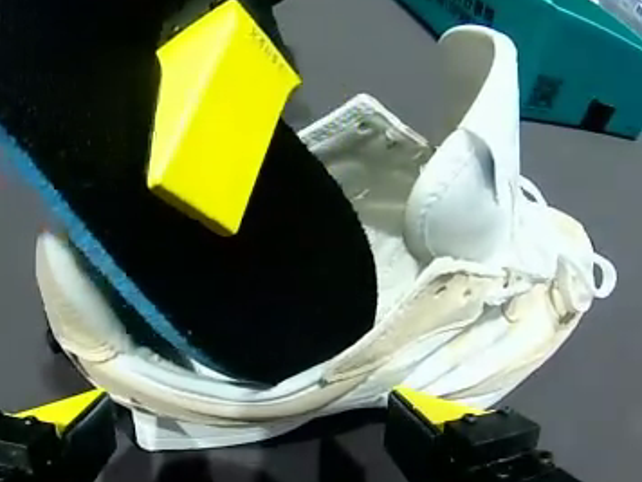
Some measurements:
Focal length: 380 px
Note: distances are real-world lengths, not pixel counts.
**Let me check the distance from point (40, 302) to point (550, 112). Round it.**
Roughly 51cm

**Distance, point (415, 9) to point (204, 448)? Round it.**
Roughly 62cm

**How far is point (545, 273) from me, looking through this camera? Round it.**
Roughly 13cm

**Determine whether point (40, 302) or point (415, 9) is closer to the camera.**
Point (40, 302)

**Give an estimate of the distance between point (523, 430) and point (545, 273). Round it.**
Roughly 8cm

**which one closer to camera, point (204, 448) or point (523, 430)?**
Point (523, 430)

